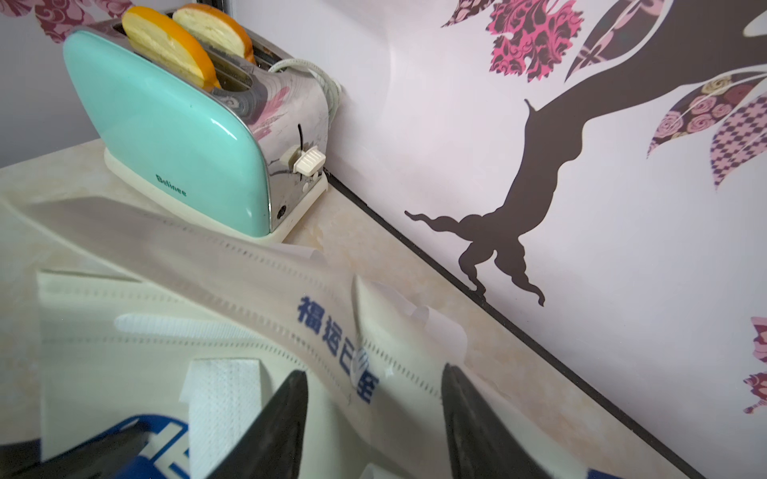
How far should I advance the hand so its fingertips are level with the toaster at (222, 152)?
20.9 centimeters
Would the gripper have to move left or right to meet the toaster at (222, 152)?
left
